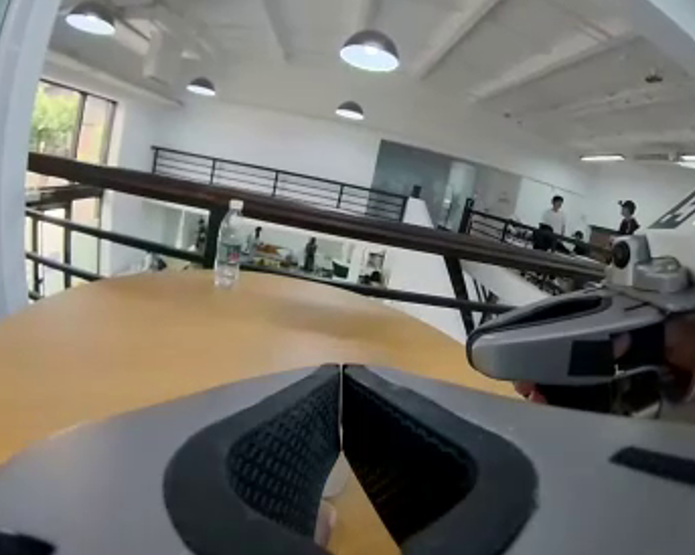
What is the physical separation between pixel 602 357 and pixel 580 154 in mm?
8384

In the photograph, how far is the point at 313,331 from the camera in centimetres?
68.3

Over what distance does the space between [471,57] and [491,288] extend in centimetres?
416.5

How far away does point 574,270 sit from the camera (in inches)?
40.53

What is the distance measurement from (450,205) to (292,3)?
4817 mm

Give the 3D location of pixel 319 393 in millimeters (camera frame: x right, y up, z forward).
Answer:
(-9, -38, 98)

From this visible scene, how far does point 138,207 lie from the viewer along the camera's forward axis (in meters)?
5.552

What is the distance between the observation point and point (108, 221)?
4.899 metres

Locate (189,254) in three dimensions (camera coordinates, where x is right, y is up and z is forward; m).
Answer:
(-0.507, 0.062, 0.921)

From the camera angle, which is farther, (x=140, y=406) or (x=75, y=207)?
(x=75, y=207)

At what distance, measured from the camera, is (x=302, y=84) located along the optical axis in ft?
17.076

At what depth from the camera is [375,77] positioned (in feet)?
17.104

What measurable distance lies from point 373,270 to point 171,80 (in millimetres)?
4597

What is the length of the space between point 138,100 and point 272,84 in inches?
107.39

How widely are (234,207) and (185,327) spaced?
0.326 meters

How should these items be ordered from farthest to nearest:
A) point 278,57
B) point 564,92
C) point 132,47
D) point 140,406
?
1. point 278,57
2. point 564,92
3. point 132,47
4. point 140,406

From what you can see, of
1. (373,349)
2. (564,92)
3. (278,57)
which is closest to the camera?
(373,349)

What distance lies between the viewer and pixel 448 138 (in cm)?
569.4

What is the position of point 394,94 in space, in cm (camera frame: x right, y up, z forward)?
(96.2, 361.2, 534.6)

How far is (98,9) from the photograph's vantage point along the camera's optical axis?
166.2cm

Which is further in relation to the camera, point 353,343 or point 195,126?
point 195,126

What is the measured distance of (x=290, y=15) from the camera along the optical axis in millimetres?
3557
